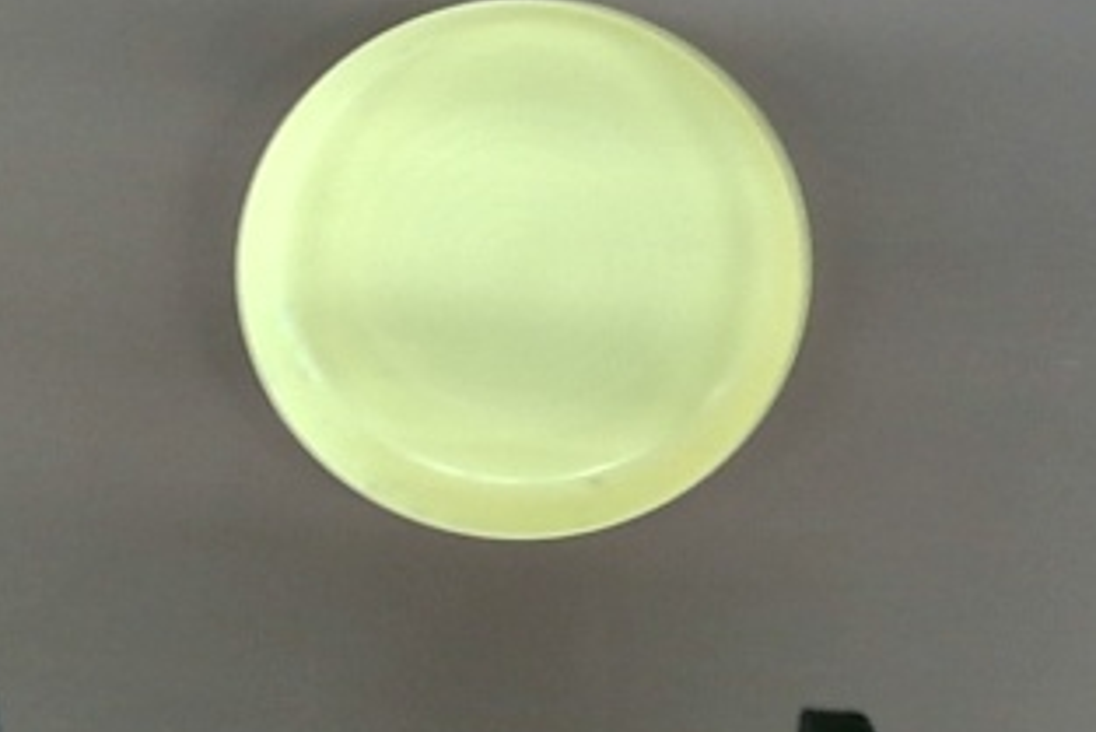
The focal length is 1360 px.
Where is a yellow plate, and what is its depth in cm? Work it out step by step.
Location: (526, 246)
Opposite edges: (239, 269), (807, 269)
Apparent span = 807 - 239 = 568 px
Actual span ≈ 18.6 cm
Depth = focal length * actual span / apparent span = 1360 * 18.6 / 568 = 44.5 cm
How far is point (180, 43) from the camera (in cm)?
43.5
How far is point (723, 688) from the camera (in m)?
0.497
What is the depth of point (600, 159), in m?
0.445
